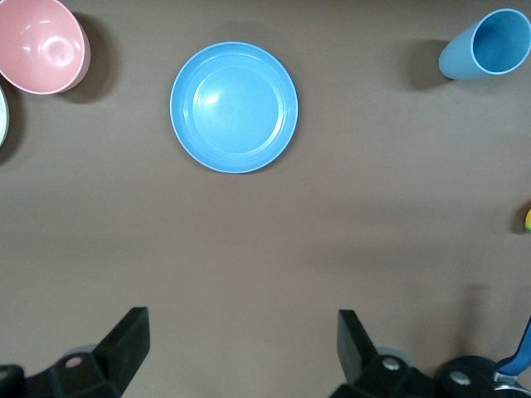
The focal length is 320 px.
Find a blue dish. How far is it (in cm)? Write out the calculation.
Position in the image: (235, 105)
Edge pixels: (233, 42), (233, 172)
Apparent span = 172 − 42 = 130 px
Physical span ≈ 19.9 cm
Depth = focal length × physical span / apparent span = 320 × 19.9 / 130 = 49.0 cm
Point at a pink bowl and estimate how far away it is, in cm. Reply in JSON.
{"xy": [45, 49], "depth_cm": 49.0}
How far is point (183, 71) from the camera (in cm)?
48.7
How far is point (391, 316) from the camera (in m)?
0.594
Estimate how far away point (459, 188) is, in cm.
54.6
